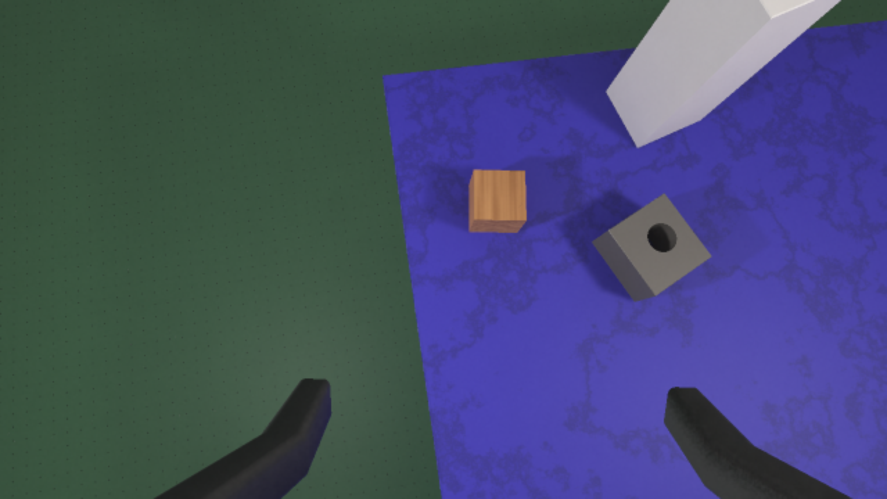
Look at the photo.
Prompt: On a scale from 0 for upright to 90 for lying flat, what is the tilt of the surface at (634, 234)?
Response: 90°

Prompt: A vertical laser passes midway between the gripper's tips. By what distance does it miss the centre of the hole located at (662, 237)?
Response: 21.0 centimetres

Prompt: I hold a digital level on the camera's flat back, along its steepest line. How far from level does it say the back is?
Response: 12°

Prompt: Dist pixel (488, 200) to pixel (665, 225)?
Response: 14.6 centimetres

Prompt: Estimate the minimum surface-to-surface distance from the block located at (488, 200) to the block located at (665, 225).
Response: 6.6 centimetres

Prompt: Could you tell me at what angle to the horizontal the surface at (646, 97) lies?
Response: 90°

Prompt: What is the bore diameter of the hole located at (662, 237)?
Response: 2.4 centimetres

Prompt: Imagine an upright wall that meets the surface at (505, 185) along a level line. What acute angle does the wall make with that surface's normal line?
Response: 0°

